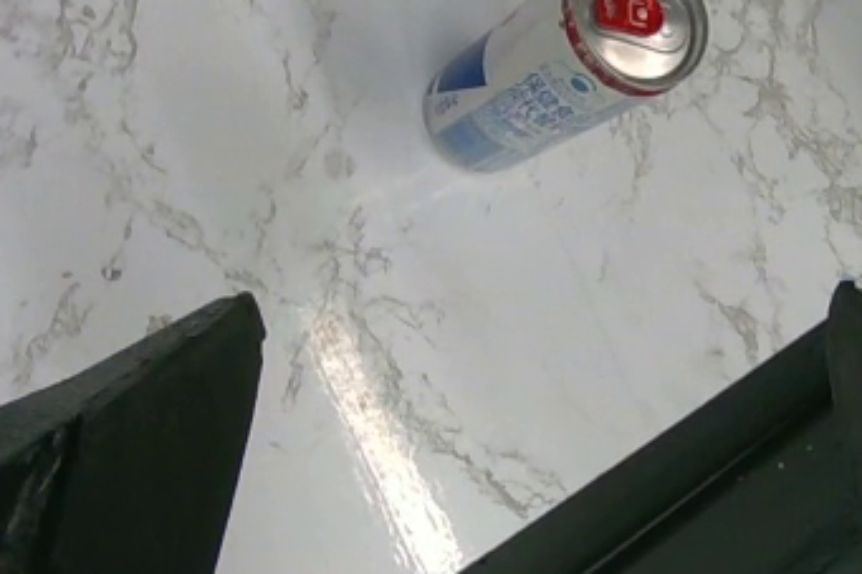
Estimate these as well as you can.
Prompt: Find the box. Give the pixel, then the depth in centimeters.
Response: No box in view, so I can't say.

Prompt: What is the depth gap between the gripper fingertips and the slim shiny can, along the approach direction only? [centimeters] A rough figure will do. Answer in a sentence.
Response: Only counting the approach direction, the slim shiny can is forward of the fingertip plane by 15 cm.

